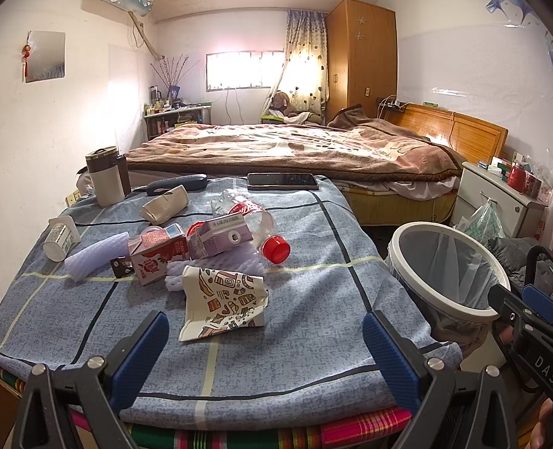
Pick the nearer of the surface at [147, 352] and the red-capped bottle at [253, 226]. the surface at [147, 352]
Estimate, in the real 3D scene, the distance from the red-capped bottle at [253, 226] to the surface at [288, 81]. 111.8 inches
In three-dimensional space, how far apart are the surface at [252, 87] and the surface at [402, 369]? 121.3 inches
